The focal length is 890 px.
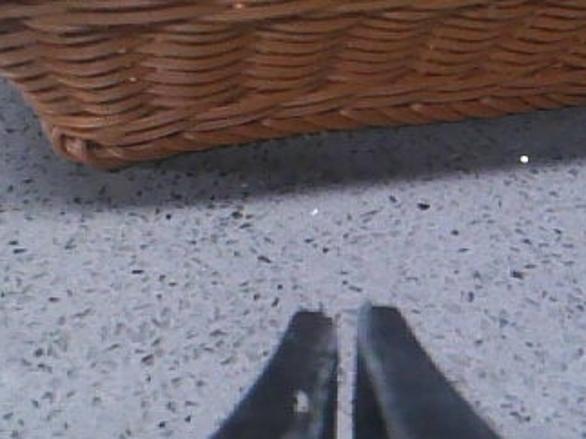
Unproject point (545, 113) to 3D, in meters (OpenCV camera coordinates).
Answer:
(0.070, -0.030, 0.245)

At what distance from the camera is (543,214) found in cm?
21.1

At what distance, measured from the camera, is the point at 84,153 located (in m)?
0.214

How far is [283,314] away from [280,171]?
0.160 feet

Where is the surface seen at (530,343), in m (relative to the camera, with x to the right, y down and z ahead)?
(0.048, 0.025, 0.180)

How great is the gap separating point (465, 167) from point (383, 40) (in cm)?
4.9

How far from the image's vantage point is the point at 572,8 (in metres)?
0.195

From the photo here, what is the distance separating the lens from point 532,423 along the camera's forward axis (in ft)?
0.541

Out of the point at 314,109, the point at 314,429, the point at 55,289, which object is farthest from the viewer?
the point at 314,109

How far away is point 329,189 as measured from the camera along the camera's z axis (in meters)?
0.216

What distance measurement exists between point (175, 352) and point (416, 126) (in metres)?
0.098

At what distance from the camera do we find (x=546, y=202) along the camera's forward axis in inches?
8.47

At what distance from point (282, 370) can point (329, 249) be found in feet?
0.351

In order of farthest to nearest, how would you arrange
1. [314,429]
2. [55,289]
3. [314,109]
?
[314,109] > [55,289] > [314,429]

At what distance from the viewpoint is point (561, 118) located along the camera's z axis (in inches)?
9.59

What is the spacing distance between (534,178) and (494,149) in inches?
0.57

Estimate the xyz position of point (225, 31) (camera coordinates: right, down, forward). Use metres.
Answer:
(-0.014, -0.038, 0.179)

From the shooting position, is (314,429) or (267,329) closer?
(314,429)

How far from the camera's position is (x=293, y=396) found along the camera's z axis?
0.287ft

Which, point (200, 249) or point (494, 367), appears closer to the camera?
point (494, 367)

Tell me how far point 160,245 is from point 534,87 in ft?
0.343

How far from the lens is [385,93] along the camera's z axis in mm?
216
